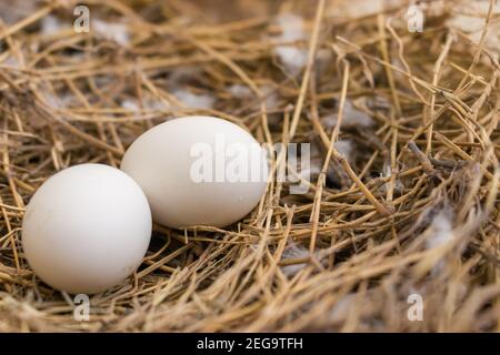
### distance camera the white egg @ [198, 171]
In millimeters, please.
Measured from the camera, the white egg @ [198, 171] is 339 mm away.

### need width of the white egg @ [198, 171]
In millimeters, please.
Measured across, the white egg @ [198, 171] comes to 40 mm.

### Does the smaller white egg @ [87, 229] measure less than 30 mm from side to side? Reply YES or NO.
NO.

